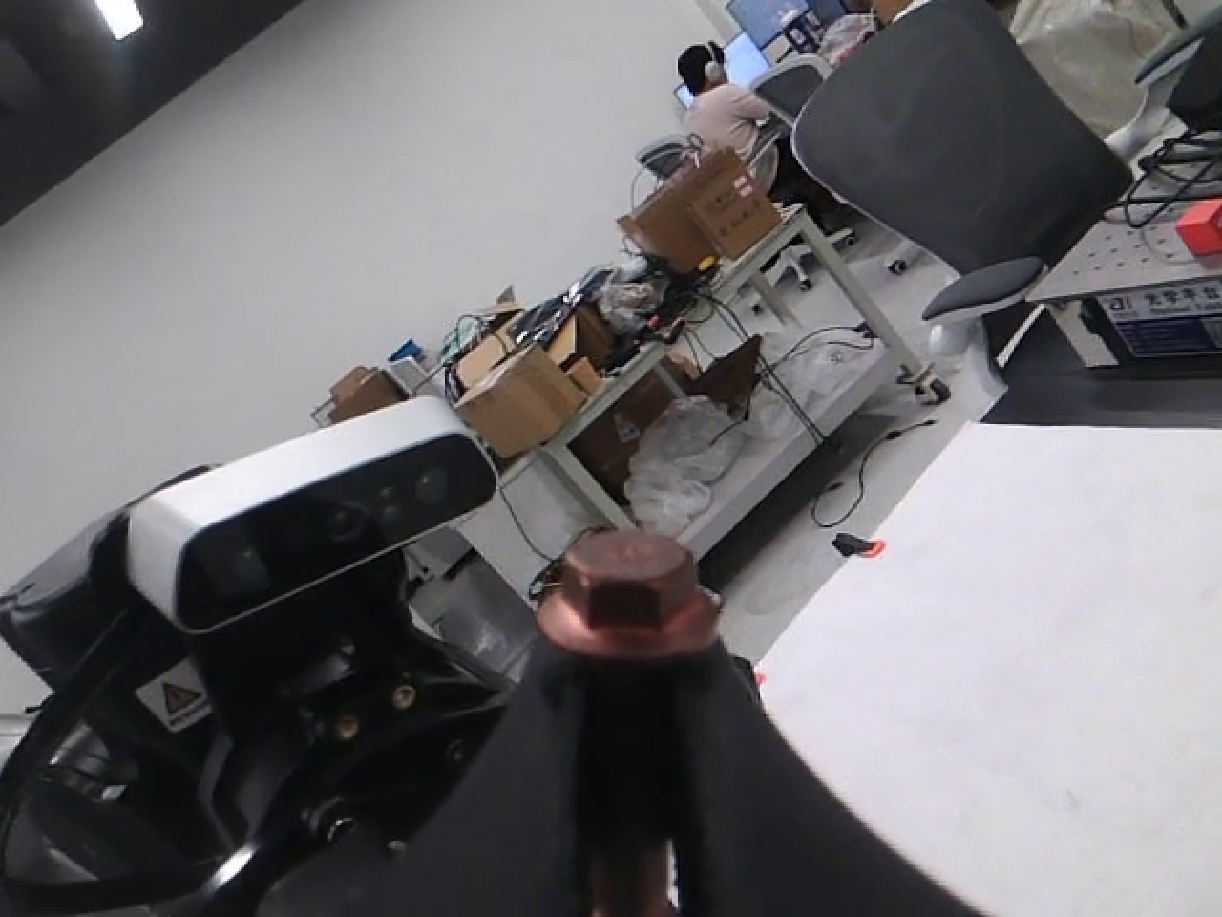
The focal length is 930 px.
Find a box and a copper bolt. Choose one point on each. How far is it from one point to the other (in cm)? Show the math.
Box: at (520, 405), depth: about 238.6 cm
Copper bolt: at (631, 600), depth: about 9.9 cm
Difference across the image: about 26.6 cm
Depth difference = 238.6 - 9.9 = 228.7 cm
Distance = sqrt(difference across the image^2 + depth difference^2) = sqrt(26.6^2 + 228.7^2) = 230.2 cm
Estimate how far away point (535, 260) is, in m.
3.917
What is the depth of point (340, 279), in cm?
374.9
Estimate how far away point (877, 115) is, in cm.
152.4
